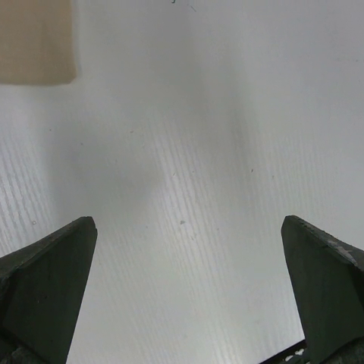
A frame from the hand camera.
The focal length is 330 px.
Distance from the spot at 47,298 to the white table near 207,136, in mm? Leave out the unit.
171

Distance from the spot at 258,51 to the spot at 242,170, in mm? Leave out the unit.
92

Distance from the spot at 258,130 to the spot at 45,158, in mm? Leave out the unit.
157

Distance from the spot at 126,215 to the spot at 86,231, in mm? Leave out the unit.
97

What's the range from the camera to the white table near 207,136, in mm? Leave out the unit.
246

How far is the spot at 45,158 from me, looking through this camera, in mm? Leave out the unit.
212

